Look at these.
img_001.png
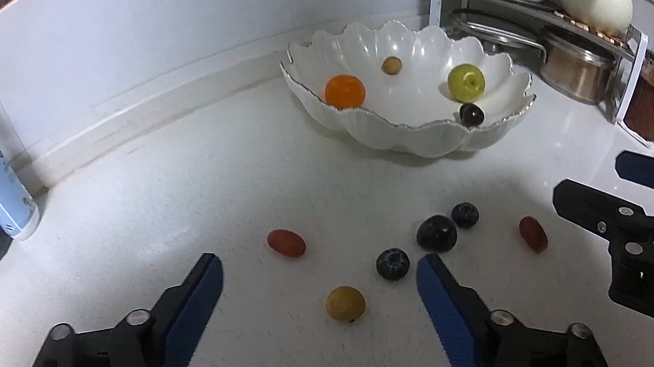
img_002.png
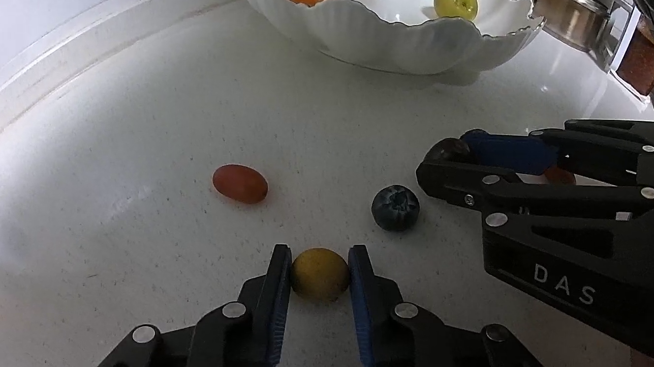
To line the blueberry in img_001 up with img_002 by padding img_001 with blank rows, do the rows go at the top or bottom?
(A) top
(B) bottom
(B) bottom
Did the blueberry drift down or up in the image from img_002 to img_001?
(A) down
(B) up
(A) down
